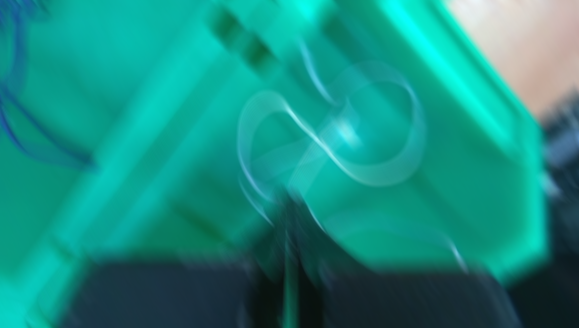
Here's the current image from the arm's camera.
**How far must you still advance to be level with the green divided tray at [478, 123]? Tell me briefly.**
Estimated 0.8 cm.

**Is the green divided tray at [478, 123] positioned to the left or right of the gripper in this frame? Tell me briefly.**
Right for the green divided tray at [478, 123].

